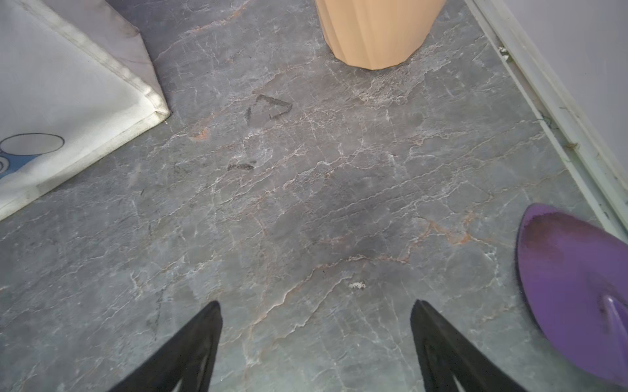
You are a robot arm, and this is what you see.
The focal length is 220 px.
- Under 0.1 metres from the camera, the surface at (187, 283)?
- no
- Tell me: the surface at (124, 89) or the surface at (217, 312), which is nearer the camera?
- It's the surface at (217, 312).
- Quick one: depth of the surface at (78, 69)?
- 0.176 metres, roughly.
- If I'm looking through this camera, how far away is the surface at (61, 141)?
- The surface at (61, 141) sits about 0.207 metres away.
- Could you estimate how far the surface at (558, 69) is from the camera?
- About 0.196 metres from the camera.
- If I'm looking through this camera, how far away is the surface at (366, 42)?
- 0.186 metres from the camera.
